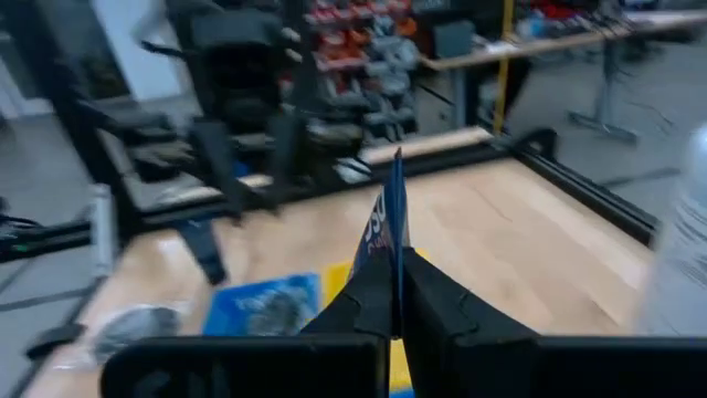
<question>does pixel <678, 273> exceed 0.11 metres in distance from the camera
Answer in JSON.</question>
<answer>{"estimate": true}</answer>
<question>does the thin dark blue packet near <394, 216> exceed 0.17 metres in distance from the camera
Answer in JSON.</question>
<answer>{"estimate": false}</answer>
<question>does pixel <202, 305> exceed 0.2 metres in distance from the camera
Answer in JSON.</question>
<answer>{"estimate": true}</answer>
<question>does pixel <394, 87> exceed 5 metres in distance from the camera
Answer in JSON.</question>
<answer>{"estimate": false}</answer>
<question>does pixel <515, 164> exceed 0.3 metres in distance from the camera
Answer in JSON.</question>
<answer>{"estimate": true}</answer>
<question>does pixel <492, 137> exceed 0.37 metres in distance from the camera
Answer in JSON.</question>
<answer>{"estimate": true}</answer>
